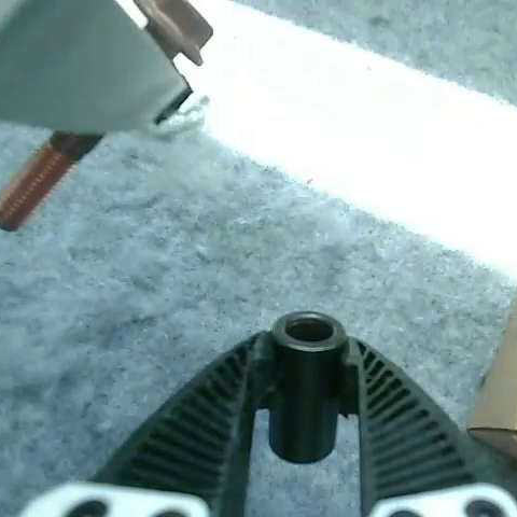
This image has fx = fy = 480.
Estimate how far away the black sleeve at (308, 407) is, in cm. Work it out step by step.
True size ≈ 3.6 cm
Edge pixels: (308, 462), (310, 311)
Size in pixels = √((310 - 308)² + (462 - 311)²) = 151 px
Distance from the camera = focal length × true size / size in pixels = 480 × 3.6 / 151 = 11.4 cm
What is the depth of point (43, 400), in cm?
18.5
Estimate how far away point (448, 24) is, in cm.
25.4
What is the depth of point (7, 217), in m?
0.119
